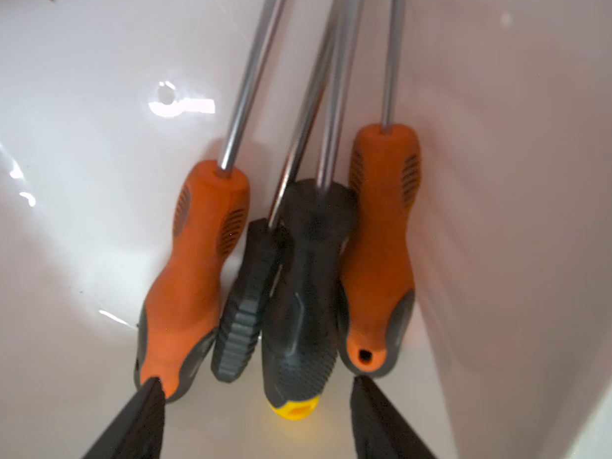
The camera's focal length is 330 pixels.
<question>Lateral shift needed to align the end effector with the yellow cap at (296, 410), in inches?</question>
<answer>From here, 0.4 in to the right.</answer>
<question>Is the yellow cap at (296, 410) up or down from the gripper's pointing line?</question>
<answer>Move the gripper down.</answer>
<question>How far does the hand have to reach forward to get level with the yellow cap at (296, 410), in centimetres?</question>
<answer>About 1.5 cm, forward only.</answer>
